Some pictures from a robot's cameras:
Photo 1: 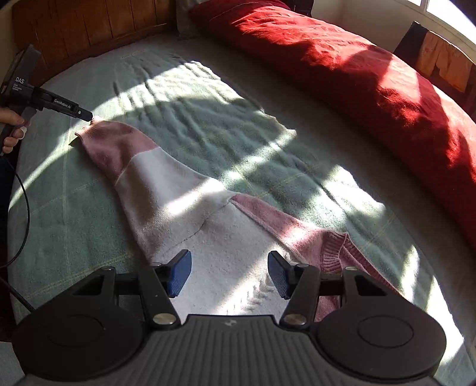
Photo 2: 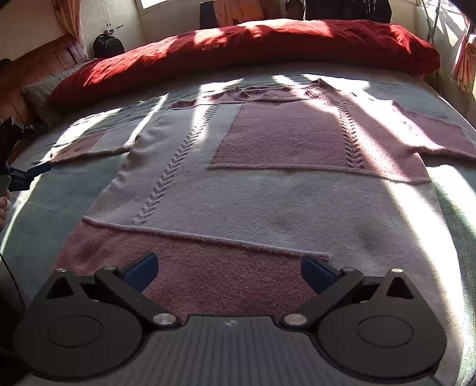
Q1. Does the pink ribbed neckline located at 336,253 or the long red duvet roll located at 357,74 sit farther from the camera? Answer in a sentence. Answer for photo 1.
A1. Comparing how far the pink ribbed neckline located at 336,253 and the long red duvet roll located at 357,74 are from the camera, the farther is the long red duvet roll.

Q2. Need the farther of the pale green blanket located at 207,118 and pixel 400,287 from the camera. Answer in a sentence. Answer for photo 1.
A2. From the camera's viewpoint, the farther of the pale green blanket located at 207,118 and pixel 400,287 is the pale green blanket located at 207,118.

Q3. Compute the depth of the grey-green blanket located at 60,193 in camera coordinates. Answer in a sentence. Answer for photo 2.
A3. From the lens, the grey-green blanket located at 60,193 is about 33.3cm away.

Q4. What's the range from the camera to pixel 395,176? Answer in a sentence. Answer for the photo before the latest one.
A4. The picture puts pixel 395,176 at a depth of 36.0cm.

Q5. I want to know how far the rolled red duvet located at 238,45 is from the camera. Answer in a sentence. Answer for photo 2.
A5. Seen from the camera, the rolled red duvet located at 238,45 lies at a depth of 57.0cm.

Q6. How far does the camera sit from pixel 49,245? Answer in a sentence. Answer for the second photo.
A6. The camera's distance to pixel 49,245 comes out to 24.5cm.

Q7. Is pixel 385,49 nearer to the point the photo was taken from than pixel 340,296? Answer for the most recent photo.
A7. No

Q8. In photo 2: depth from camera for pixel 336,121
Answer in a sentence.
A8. The picture puts pixel 336,121 at a depth of 28.3cm.

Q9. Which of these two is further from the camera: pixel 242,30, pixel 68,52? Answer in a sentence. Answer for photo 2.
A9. When pixel 242,30 and pixel 68,52 are compared by camera distance, the farther is pixel 68,52.

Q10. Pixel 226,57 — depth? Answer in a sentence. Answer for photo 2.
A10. Pixel 226,57 has a depth from the camera of 60.1cm.

